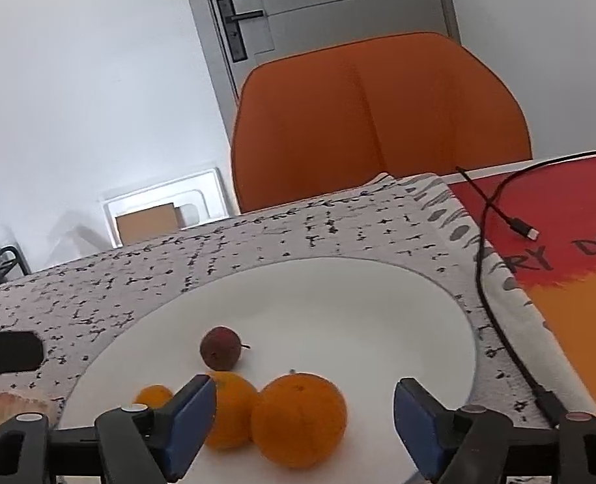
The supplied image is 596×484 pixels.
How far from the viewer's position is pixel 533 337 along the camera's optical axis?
223mm

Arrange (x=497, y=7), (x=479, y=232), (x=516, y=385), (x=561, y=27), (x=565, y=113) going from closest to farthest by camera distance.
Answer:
(x=516, y=385), (x=479, y=232), (x=561, y=27), (x=565, y=113), (x=497, y=7)

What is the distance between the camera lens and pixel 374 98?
0.763 m

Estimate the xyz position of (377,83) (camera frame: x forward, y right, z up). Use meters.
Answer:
(0.761, 0.129, 0.260)

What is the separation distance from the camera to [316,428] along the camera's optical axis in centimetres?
18.3

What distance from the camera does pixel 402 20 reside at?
5.005 ft

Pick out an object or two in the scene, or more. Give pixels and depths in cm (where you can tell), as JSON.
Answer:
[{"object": "black cable", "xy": [481, 272]}, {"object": "dark red fruit", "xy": [219, 348], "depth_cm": 26.3}, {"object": "white plate", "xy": [419, 309], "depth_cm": 23.9}, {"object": "smaller orange fruit", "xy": [154, 397]}, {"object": "orange chair", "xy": [380, 120], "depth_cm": 76.5}]

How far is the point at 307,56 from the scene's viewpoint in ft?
2.507

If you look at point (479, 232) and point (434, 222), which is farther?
point (434, 222)

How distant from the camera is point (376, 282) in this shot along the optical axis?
10.58 inches

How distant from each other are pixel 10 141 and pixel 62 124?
0.816 ft

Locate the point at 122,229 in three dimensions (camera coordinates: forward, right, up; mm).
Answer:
(1732, -654, 51)

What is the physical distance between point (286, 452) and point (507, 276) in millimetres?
173

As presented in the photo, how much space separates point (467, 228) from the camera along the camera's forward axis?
350 millimetres

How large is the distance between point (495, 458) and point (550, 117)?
1.226 m

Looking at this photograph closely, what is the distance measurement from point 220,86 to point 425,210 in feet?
4.395

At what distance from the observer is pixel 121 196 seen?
172.7 centimetres

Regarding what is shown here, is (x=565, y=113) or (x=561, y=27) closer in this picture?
(x=561, y=27)
